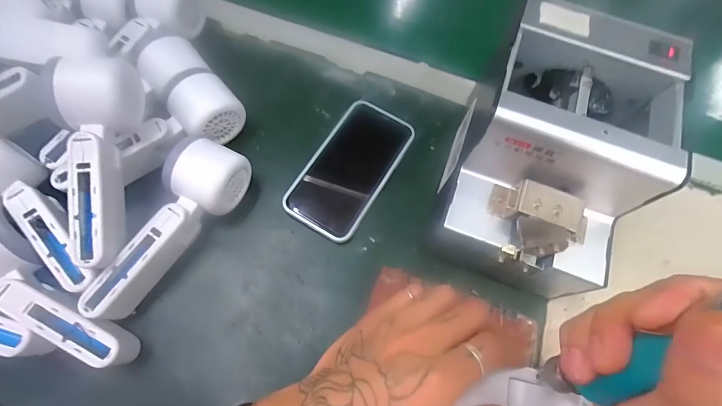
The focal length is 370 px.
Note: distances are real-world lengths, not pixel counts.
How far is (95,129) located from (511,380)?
36.3 centimetres

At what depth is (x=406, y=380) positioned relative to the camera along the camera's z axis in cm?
21.5

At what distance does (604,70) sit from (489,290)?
0.647 ft

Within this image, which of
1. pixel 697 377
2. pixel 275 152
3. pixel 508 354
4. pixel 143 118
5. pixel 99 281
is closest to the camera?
pixel 697 377

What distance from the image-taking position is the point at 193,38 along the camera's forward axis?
39.8 cm

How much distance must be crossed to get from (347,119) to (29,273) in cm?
29.9

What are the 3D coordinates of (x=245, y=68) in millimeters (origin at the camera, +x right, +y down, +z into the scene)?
(-130, -151, 418)

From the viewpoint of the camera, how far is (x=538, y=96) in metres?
0.32

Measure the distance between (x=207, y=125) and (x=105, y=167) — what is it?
87mm

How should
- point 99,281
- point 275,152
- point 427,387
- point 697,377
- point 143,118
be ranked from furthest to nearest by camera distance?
point 275,152 > point 143,118 > point 99,281 > point 427,387 > point 697,377

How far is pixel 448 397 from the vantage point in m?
0.21

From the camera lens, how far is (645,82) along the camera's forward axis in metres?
0.27

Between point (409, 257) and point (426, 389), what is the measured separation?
0.487ft

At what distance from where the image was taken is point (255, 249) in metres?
0.33

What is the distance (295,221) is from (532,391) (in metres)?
0.23

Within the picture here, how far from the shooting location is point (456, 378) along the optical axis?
21.6cm

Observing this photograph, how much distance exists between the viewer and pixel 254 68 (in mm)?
418

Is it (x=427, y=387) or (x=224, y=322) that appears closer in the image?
(x=427, y=387)

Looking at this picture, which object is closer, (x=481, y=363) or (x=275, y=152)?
(x=481, y=363)

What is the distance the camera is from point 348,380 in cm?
23.0

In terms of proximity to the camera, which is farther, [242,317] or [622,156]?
[242,317]

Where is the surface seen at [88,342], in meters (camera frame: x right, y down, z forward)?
(-0.196, 0.101, 0.268)

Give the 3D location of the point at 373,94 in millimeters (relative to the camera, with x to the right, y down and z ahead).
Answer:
(13, -117, 403)
